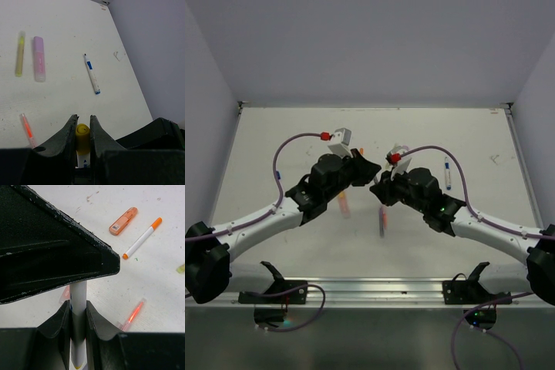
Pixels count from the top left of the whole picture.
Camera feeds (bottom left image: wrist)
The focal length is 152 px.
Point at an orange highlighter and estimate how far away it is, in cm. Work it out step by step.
Location: (123, 221)
Edge pixels: (111, 233), (136, 208)
Size in the image = √((136 - 111)² + (233 - 208)²) = 35 px
Real size ≈ 8.7 cm
Depth = focal length · real size / size in the image = 152 · 8.7 / 35 = 37.8 cm
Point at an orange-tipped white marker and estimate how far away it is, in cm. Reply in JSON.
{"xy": [142, 238], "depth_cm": 32.8}
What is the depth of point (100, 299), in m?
0.313
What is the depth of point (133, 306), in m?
0.289
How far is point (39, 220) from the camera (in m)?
0.073
